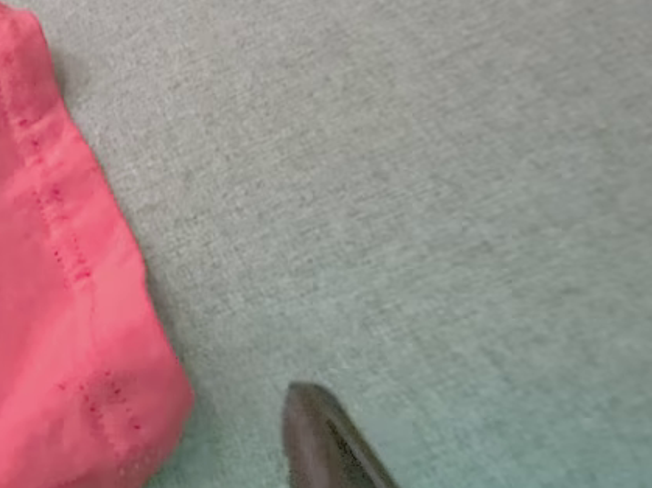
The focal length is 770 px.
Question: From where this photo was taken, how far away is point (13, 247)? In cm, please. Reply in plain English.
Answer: The camera is 16.2 cm from point (13, 247).

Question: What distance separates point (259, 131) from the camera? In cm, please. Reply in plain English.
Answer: The depth is 18.5 cm.

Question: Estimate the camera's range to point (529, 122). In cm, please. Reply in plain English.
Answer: Roughly 17.5 cm from the viewpoint.

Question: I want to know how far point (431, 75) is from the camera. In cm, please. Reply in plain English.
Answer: 18.8 cm or so.

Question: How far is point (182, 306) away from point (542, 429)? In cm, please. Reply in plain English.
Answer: It comes to 6.8 cm.

